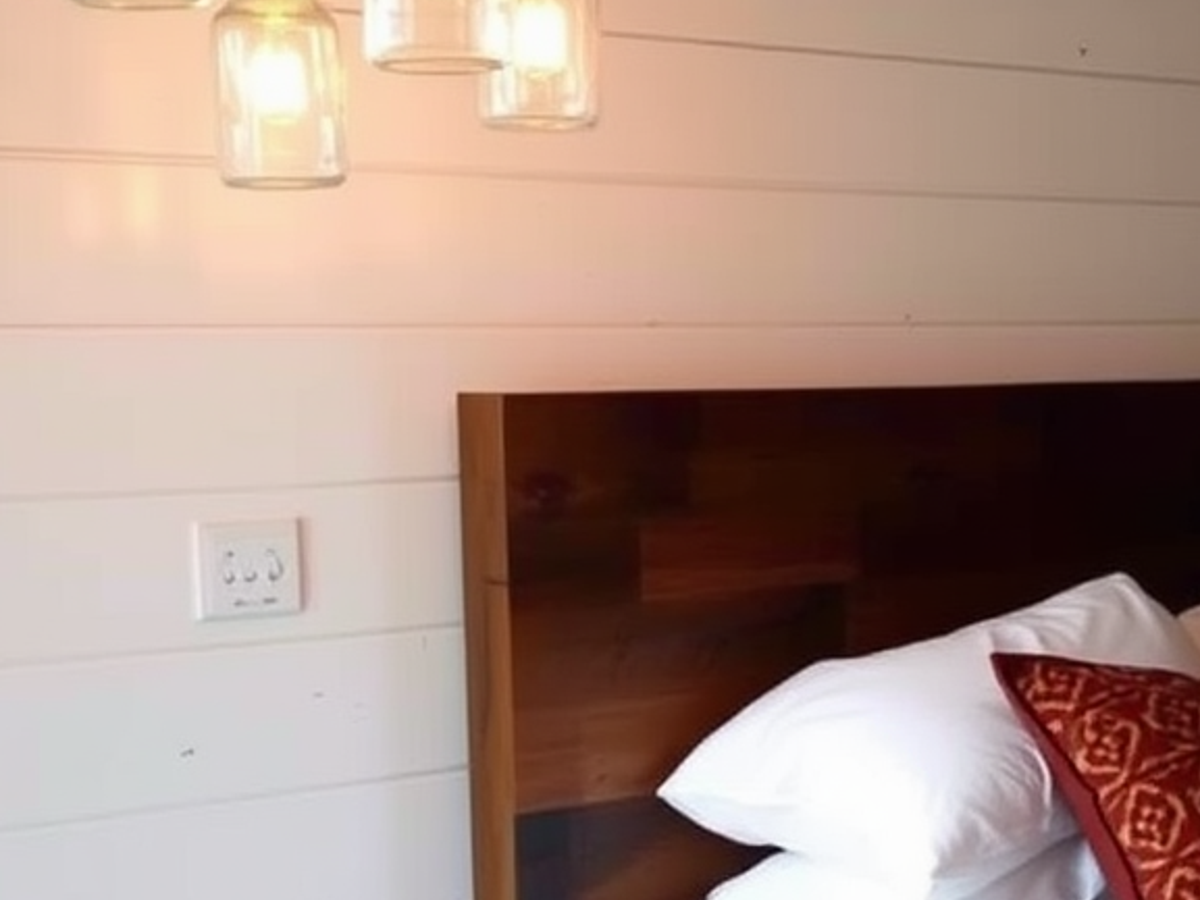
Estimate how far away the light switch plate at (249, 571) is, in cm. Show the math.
Edges: (193, 571), (305, 571)
Actual size: about 12.2 cm
Size in pixels = 305 - 193 = 112 px
Focal length: about 2570 px
Depth = focal length * actual size / size in pixels = 2570 * 12.2 / 112 = 279.9 cm
